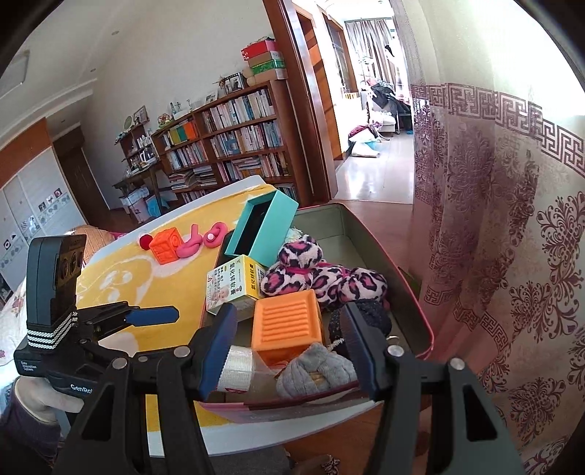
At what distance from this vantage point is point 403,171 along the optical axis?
218.7 centimetres

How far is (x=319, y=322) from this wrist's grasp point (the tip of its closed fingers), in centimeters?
4.4

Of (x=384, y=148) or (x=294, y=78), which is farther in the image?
(x=384, y=148)

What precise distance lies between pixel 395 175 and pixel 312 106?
125.6 centimetres

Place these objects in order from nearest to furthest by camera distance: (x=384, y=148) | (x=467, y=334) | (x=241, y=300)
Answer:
(x=241, y=300) → (x=467, y=334) → (x=384, y=148)

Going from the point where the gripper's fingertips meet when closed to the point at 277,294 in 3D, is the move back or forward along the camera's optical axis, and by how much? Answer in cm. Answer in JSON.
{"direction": "forward", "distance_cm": 6.6}

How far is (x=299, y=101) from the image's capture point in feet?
4.592

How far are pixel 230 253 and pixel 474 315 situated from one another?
47.2cm

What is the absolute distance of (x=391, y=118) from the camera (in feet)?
10.748

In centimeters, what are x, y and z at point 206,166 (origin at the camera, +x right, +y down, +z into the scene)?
(-79.3, -80.8, 197.5)

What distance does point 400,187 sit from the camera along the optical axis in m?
1.903

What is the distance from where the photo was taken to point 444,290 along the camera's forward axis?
0.392 meters

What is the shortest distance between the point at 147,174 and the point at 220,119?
119.6 centimetres

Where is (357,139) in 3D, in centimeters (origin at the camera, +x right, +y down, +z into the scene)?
(99.5, -157.3, 284.6)

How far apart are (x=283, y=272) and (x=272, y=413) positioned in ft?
0.387

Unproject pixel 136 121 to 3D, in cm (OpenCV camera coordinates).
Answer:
(-194.7, -165.0, 205.6)

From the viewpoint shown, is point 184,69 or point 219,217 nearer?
point 219,217

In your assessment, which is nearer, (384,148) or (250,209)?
(250,209)

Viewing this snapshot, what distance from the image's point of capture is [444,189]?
1.232ft

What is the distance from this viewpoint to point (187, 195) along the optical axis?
7.790 feet

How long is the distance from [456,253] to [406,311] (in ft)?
0.900

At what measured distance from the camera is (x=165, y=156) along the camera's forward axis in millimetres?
2129

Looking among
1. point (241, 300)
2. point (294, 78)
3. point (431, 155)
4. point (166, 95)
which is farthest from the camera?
point (166, 95)

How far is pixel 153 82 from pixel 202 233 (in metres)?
2.616

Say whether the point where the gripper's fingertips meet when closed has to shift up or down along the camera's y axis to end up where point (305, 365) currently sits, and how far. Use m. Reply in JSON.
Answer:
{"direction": "down", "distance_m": 0.038}

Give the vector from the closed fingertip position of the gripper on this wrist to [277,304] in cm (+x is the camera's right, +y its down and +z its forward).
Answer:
(-1.0, 1.1, 5.7)

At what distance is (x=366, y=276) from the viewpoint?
0.199m
